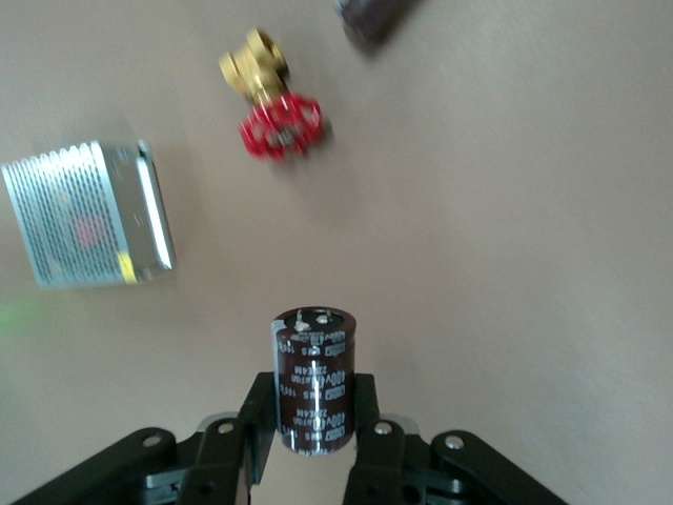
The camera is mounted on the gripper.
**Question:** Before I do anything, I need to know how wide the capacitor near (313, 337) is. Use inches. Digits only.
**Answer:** 1.1

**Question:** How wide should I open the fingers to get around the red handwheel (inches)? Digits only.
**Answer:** 1.9

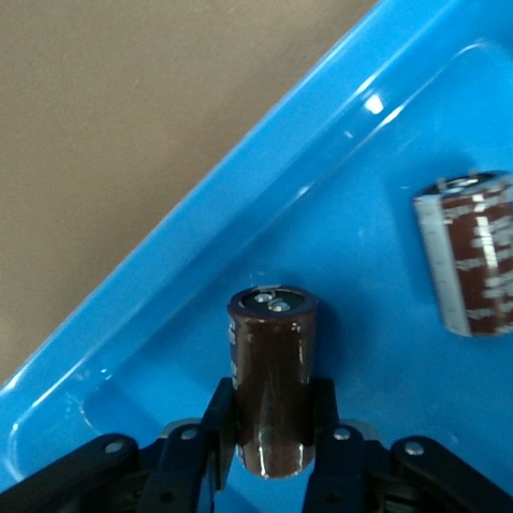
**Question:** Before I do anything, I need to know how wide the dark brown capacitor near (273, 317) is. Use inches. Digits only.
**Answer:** 1.0

